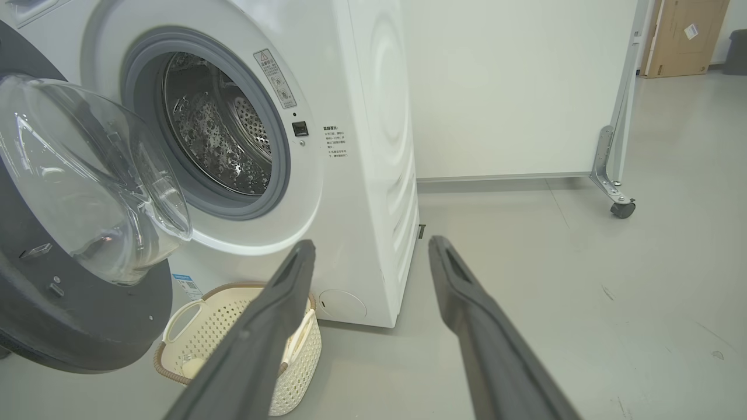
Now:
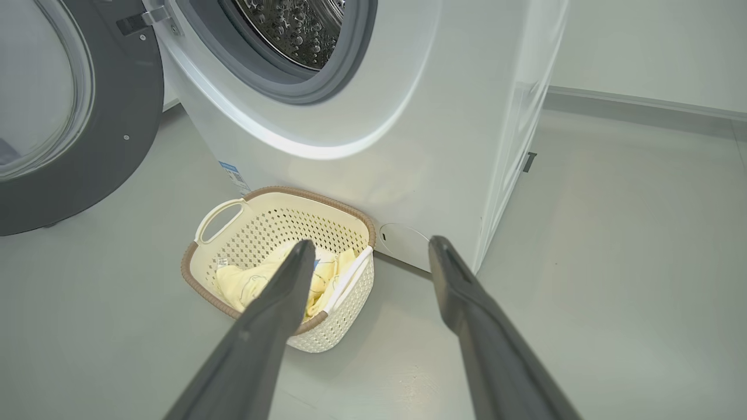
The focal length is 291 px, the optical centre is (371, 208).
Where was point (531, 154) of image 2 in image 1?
[421, 225]
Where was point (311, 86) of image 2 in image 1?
[256, 206]
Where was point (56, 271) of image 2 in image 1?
out of view
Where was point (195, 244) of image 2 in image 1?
[163, 343]
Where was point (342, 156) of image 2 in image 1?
[282, 248]
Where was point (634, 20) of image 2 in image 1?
[461, 128]
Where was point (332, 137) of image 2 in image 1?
[273, 236]
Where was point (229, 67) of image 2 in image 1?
[189, 200]
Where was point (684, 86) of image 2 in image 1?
[506, 161]
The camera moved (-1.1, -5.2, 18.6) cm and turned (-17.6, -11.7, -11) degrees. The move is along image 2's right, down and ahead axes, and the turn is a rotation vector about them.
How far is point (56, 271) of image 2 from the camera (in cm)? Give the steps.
Same point in image 1: out of view, so can't triangulate
Depth ≈ 69.5 cm
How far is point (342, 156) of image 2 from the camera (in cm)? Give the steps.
Same point in image 1: (282, 248)
Lens distortion: small
Without the rotation = (282, 248) rotated by (17.6, 11.7, 11) degrees = (346, 147)
Shift in y = 147 - 156 = -9 px, too small to triangulate
Depth ≈ 41.5 cm
